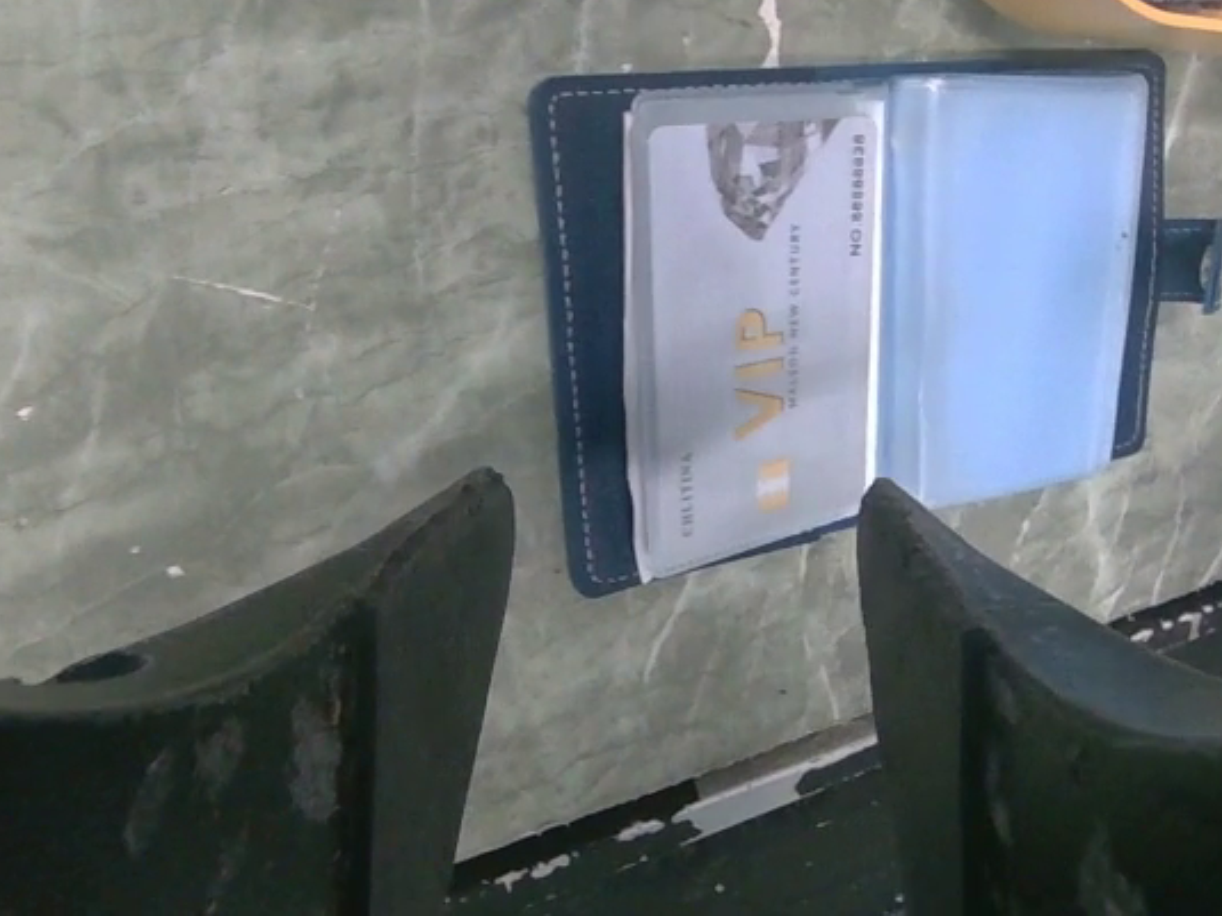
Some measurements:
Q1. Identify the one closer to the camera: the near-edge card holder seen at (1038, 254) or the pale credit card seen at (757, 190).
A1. the pale credit card

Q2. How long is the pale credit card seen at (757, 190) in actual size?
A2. 9.2 centimeters

